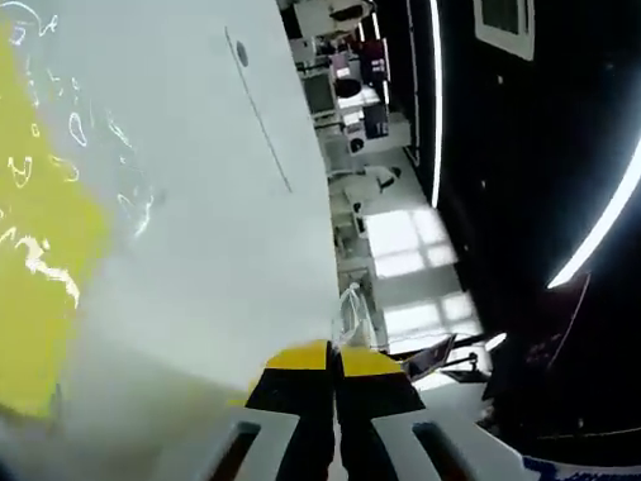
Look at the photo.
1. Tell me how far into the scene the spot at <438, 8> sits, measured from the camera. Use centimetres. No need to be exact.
Its depth is about 232 centimetres.
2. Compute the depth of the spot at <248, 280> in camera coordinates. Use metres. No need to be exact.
The spot at <248, 280> sits about 0.25 metres away.
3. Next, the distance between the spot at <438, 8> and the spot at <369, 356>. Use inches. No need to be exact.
It's about 164 inches.
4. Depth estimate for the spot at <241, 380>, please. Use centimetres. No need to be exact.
Its depth is about 19 centimetres.
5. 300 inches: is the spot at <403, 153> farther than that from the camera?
No.
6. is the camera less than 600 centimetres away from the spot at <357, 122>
Yes.
